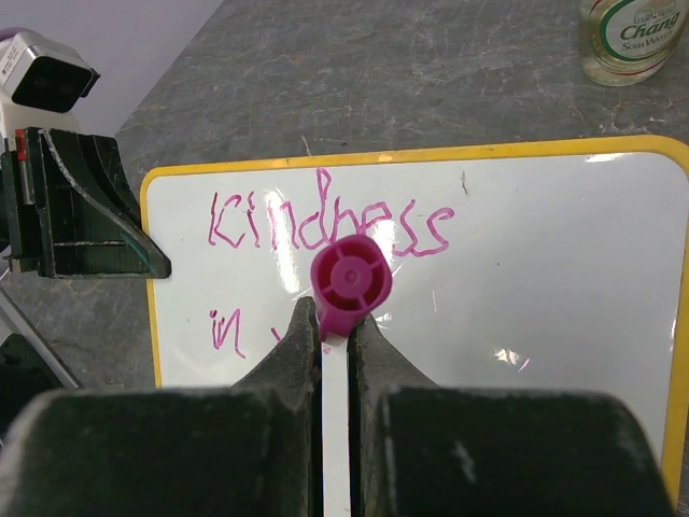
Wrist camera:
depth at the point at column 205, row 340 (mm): 273
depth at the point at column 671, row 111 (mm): 300
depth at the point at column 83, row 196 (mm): 282
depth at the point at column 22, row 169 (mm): 276
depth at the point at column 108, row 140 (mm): 317
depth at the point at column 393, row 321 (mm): 204
